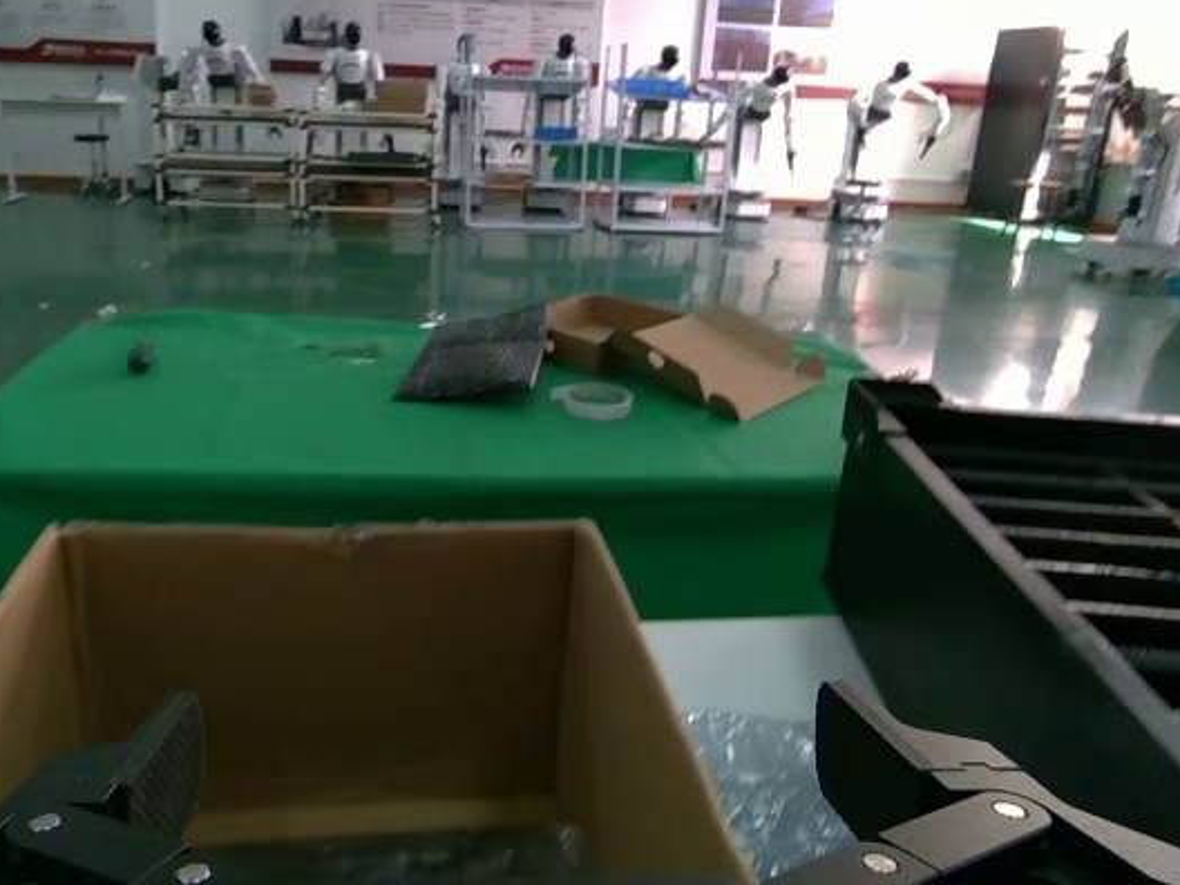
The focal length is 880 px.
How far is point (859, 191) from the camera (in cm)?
775.7
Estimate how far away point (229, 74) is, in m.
7.323
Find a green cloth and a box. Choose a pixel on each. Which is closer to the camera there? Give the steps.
Green cloth: at (264, 416), depth ≈ 100.5 cm
Box: at (720, 358), depth ≈ 118.8 cm
Depths: 100.5 < 118.8
Closer: green cloth
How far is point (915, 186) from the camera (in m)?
8.057
